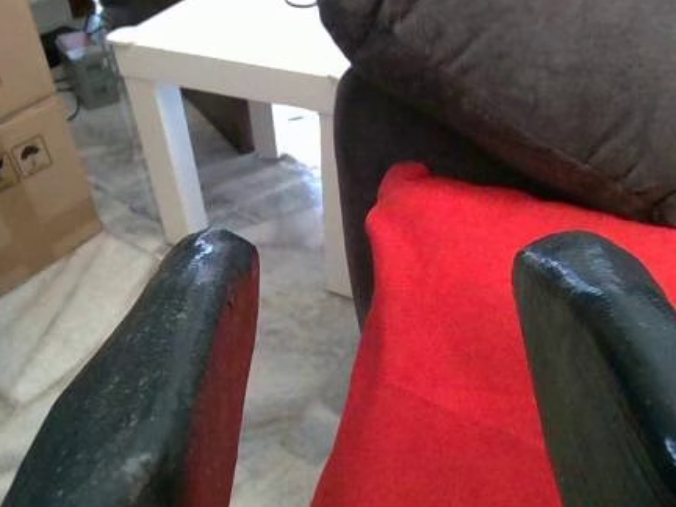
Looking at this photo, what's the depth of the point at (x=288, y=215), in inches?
Close to 41.1 inches.

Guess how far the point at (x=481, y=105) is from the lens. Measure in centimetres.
About 31.8 centimetres from the camera.

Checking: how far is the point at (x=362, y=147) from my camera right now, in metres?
The depth is 0.427 metres.

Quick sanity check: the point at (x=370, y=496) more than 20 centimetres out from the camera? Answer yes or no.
yes

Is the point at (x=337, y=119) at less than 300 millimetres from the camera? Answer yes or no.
no

